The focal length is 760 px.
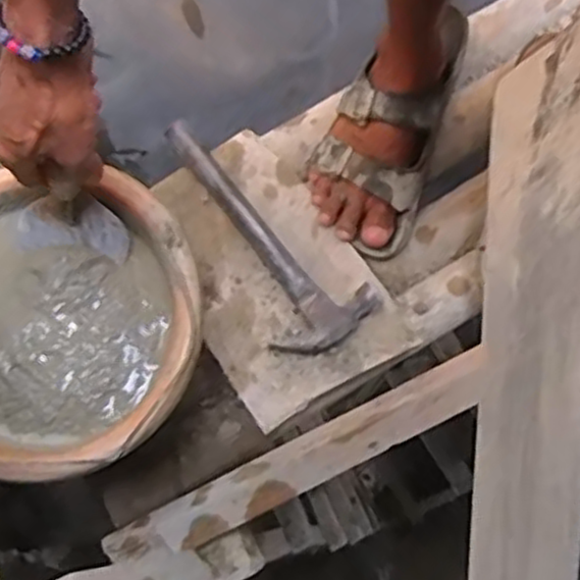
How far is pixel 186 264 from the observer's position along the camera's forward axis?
0.60m

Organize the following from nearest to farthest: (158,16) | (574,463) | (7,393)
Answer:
(574,463)
(7,393)
(158,16)

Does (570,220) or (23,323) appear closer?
(570,220)

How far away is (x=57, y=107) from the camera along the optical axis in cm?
46.5

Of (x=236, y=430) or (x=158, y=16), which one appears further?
(x=158, y=16)

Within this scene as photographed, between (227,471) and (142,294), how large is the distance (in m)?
0.22

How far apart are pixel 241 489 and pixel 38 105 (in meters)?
0.41

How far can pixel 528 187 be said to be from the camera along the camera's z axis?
0.36 m

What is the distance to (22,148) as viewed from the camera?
486 mm

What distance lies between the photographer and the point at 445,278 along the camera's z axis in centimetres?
74.5

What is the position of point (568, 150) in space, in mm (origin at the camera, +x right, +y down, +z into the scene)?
(122, -62, 340)

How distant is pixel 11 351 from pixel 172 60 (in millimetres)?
685

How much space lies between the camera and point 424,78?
0.69 meters

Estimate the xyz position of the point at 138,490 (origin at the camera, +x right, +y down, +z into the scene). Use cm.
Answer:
(-14.6, 19.2, 73.1)

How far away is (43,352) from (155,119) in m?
0.73

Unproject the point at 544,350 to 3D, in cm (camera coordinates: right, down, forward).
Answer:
(10.7, 2.5, 32.6)

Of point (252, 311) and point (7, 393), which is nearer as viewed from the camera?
point (7, 393)

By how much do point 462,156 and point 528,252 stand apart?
1.492 ft

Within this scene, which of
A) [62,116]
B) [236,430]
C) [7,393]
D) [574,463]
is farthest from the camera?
[236,430]

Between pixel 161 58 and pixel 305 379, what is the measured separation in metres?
0.65

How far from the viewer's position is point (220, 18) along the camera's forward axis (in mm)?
1136

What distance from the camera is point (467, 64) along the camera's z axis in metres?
0.80

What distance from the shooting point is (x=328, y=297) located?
2.309 feet
